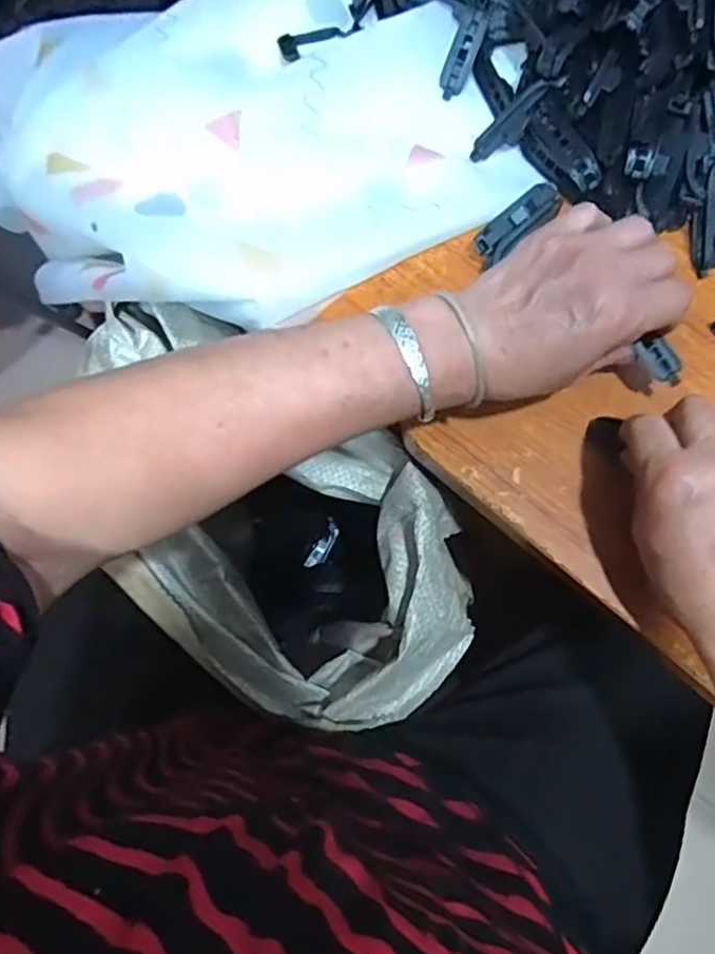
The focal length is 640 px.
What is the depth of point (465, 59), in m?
0.46
